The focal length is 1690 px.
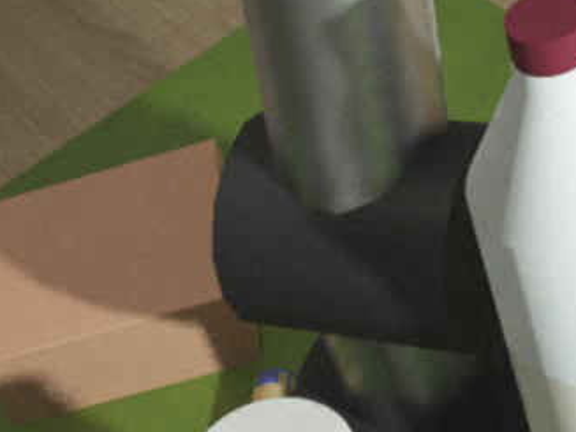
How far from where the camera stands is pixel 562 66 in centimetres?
60.5

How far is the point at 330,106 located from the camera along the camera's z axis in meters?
0.720

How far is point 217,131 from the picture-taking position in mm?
1108

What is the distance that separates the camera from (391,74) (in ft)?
2.353

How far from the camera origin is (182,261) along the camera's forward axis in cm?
94.6

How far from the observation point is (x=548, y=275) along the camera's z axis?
64.3 centimetres

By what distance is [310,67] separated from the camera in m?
0.712

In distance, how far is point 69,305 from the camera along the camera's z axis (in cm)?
94.6
